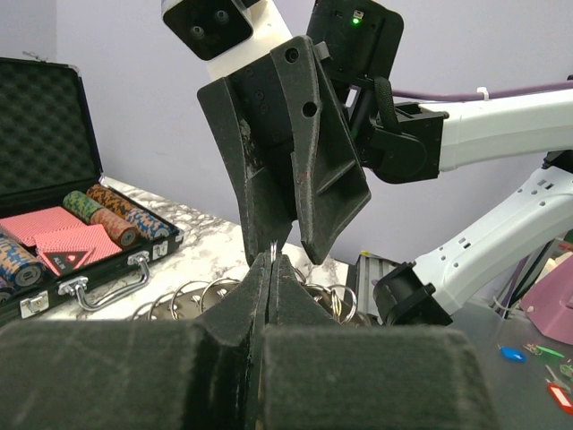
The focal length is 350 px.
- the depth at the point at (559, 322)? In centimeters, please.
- 65.0 cm.
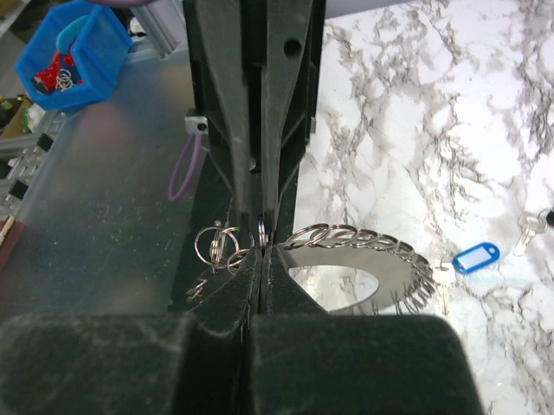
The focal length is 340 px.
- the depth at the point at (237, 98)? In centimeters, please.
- 14.9 cm.
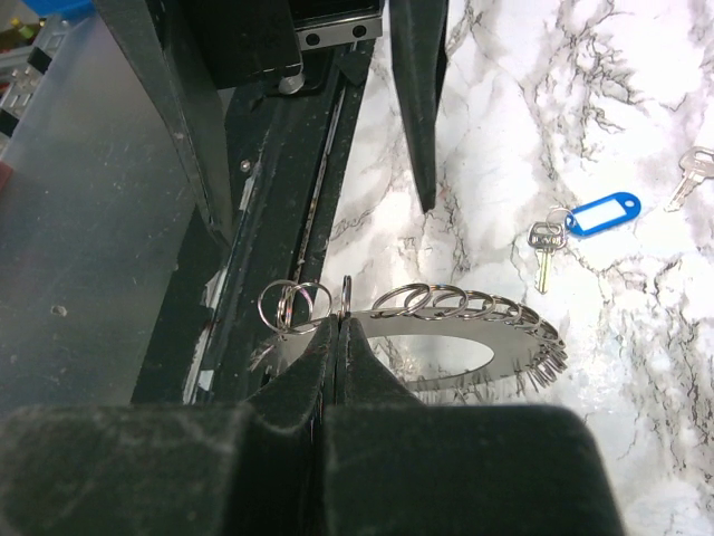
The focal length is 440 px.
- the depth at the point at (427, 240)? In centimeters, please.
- 33.7 cm.
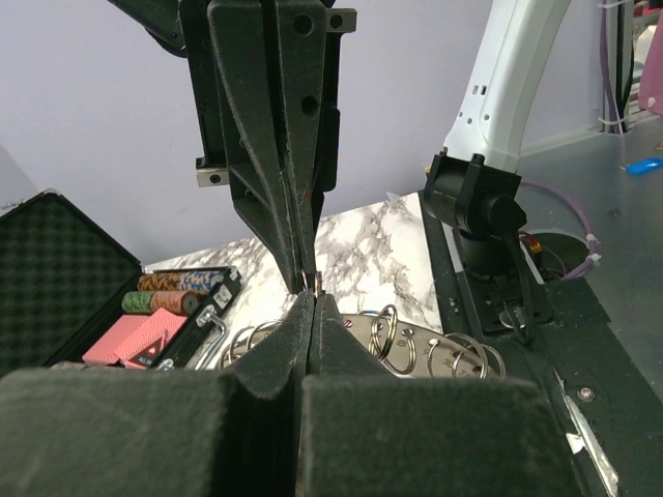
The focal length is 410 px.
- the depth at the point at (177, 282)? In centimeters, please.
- 64.6 cm.
